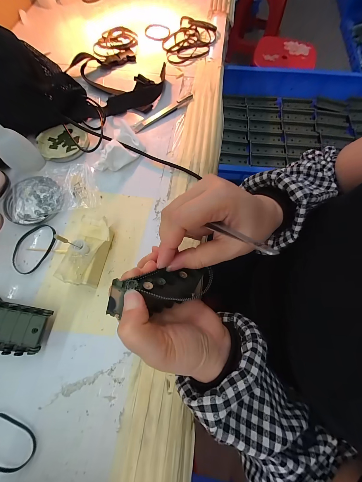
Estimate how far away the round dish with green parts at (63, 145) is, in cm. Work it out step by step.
Edge pixels: (36, 143), (89, 143)
Real size ≈ 8.8 cm
Size in pixels = 89 − 36 = 53 px
Focal length ≈ 190 px
Distance from the camera = focal length × real size ÷ size in pixels = 190 × 8.8 ÷ 53 = 31.5 cm
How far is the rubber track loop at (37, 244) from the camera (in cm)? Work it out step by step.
Edge pixels: (51, 226), (15, 270)
Real size ≈ 7.7 cm
Size in pixels = √((51 − 15)² + (270 − 226)²) = 57 px
Distance from the camera = focal length × real size ÷ size in pixels = 190 × 7.7 ÷ 57 = 25.7 cm
